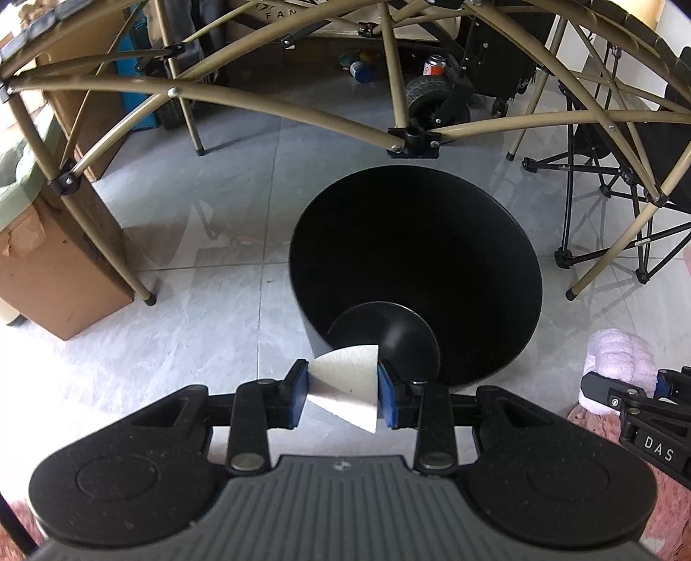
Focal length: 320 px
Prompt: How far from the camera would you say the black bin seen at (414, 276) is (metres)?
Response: I'd say 0.46 metres.

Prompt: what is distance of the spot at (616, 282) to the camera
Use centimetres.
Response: The depth is 58 centimetres.

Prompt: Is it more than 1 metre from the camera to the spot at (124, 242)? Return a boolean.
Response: False

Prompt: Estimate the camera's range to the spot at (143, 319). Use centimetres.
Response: Approximately 51 centimetres.

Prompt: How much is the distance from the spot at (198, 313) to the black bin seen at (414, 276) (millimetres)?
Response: They're about 370 millimetres apart.

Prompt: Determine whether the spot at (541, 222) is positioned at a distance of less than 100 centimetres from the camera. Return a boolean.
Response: True

